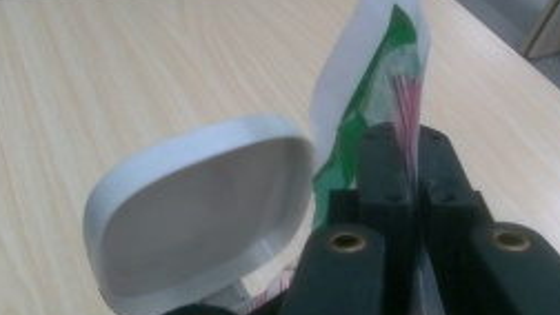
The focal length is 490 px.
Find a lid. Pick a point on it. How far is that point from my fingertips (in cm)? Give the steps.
Where the fingertips would meet: pixel (390, 156), depth ≈ 11.2 cm
Lid: pixel (198, 218), depth ≈ 15.5 cm
Forward = object depth - fingertip depth = 15.5 - 11.2 = 4.3 cm
Right of the fingertips ≈ -5.8 cm
Down from the fingertips ≈ 2.2 cm
Distance = sqrt(forward^2 + right^2 + down^2) = sqrt(4.3^2 + (-5.8)^2 + 2.2^2) = 7.5 cm
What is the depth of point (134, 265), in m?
0.15
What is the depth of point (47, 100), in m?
0.35
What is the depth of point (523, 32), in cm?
195.6
